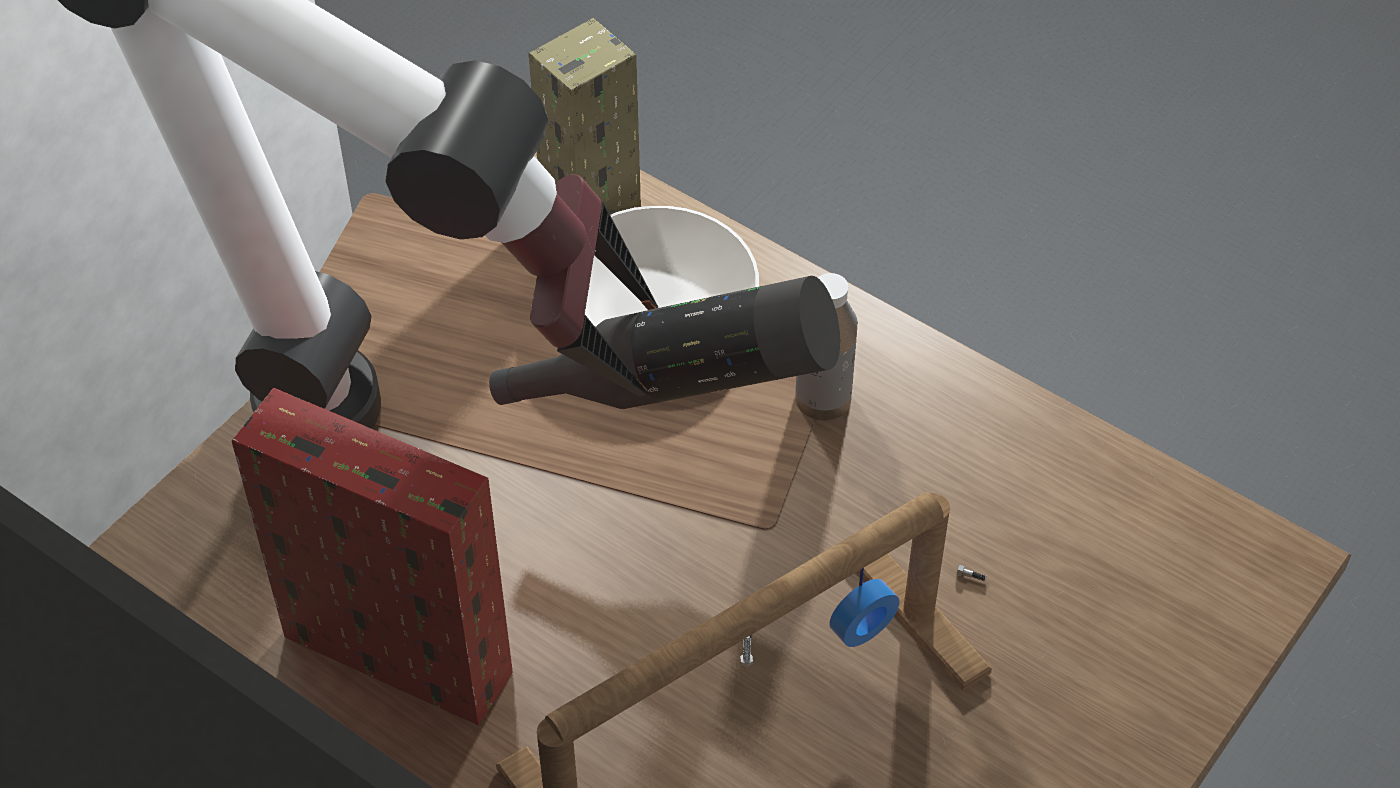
Of the box at [590, 112] and the bottle at [696, 348], the more distant from the viewpoint is the box.
Seen from the camera, the surface at [1275, 449] lies further off than the surface at [631, 127] by about 0.95 meters.
The distance of the surface at [1334, 239] from the box at [590, 112] is about 1.62 meters.
The real-world distance between the bottle at [696, 348] and the surface at [142, 718] is approximately 0.52 meters.
A string stretched from the surface at [631, 127] to the surface at [1275, 449] would measure 1.31 meters.
